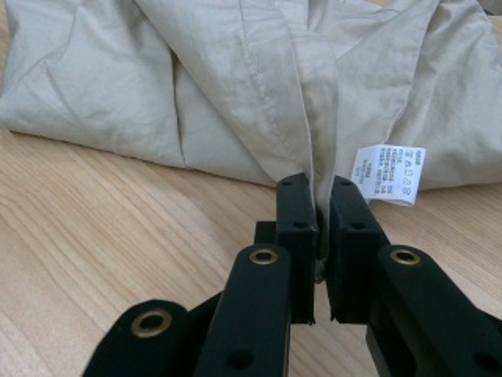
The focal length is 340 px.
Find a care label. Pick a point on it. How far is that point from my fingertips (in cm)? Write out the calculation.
Where the fingertips would meet: pixel (305, 214), depth ≈ 11.2 cm
Care label: pixel (388, 173), depth ≈ 14.3 cm
Forward = object depth − fingertip depth = 14.3 − 11.2 = 3.1 cm
Right of the fingertips ≈ 3.7 cm
Down from the fingertips ≈ -1.5 cm
Total distance = √(forward² + right² + down²) = √(3.1² + 3.7² + (-1.5)²) = 5.1 cm
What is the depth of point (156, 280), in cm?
14.7
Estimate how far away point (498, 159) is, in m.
0.167
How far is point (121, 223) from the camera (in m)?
0.162
